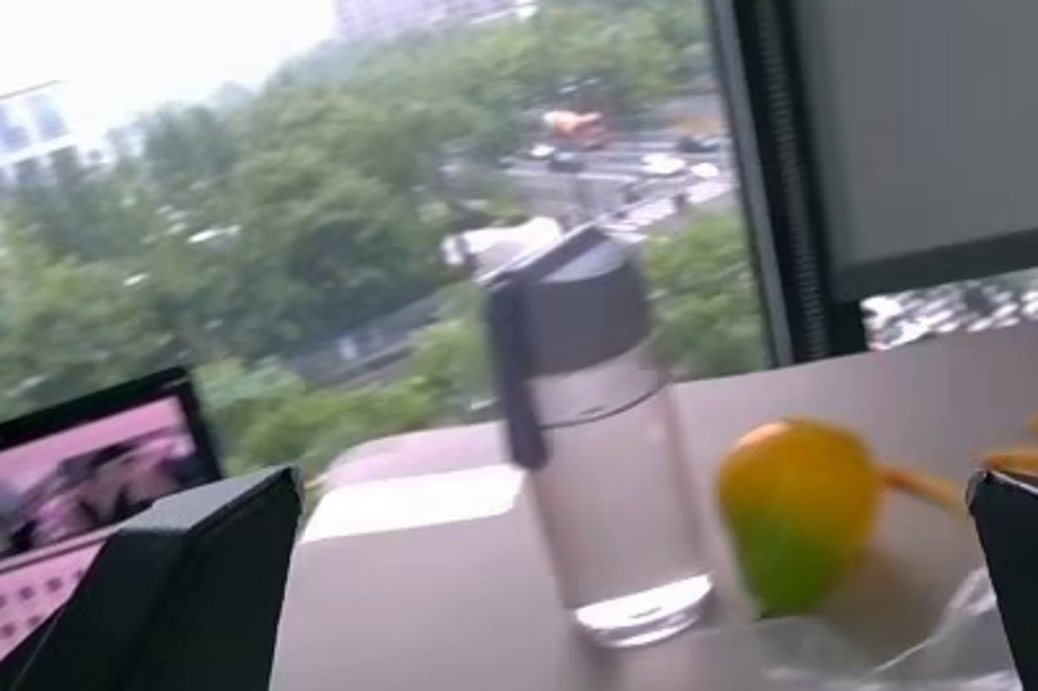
Which side of the yellow-green fruit @ 798,490 would I tap, right or left as seen in the image, to move it farther from the bottle @ 586,402? left
Does moving the yellow-green fruit @ 798,490 leftward, as the camera sees it, eat into the gap between it and the bottle @ 586,402? yes
